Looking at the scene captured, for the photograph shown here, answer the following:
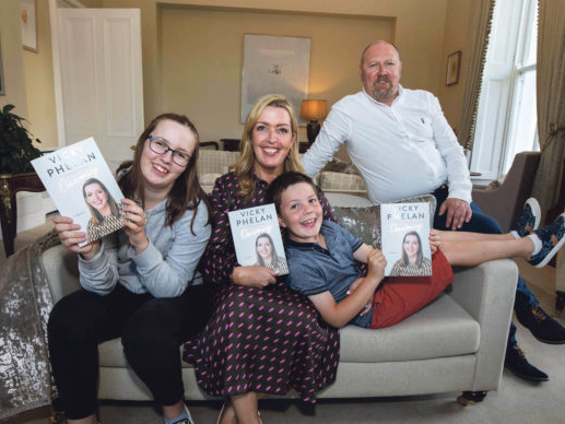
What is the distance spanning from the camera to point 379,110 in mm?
2142

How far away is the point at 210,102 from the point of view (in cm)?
648

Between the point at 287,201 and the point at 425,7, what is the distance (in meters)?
5.62

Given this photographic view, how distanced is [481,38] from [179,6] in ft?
12.6

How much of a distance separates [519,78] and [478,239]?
11.8 feet

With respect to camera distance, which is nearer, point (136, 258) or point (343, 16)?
point (136, 258)

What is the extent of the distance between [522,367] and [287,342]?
1.19 metres

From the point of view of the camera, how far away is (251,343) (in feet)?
4.13

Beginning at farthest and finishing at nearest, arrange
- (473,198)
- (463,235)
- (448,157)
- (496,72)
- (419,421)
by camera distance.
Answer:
1. (496,72)
2. (473,198)
3. (448,157)
4. (463,235)
5. (419,421)

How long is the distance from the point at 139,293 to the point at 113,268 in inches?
6.0

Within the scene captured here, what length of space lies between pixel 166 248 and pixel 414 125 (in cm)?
135

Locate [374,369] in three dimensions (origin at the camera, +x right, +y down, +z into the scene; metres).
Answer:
(0.31, 0.54, 1.46)

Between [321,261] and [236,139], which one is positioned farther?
[236,139]

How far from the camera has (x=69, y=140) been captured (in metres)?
5.29

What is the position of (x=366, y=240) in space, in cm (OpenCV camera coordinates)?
(34, 12, 173)

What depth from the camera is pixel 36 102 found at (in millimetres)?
4646

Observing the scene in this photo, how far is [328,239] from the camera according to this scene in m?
1.52

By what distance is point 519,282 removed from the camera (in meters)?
1.97

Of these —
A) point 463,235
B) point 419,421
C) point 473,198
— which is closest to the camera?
point 419,421

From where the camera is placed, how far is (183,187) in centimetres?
148

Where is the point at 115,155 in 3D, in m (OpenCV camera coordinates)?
(-2.02, -0.67, 5.37)

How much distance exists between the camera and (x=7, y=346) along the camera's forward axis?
52.3 inches

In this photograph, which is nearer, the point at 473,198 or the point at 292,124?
the point at 292,124
